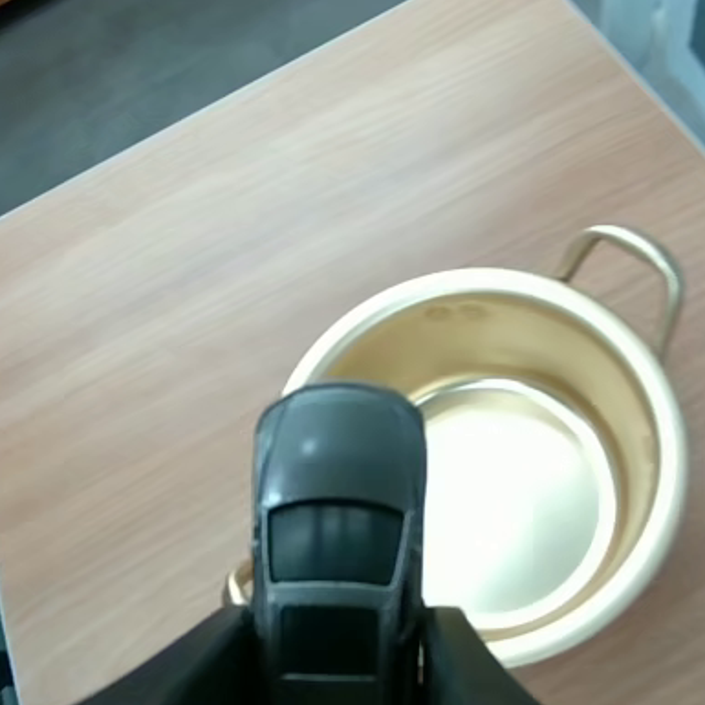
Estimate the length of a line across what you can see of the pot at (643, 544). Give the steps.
Actual span: about 15.3 cm
Edges: (444, 273), (649, 579)
Apparent span = sqrt((649 - 444)^2 + (579 - 273)^2) = 368 px
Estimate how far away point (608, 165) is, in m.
0.393
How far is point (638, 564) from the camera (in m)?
0.250
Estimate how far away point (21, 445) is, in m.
0.406
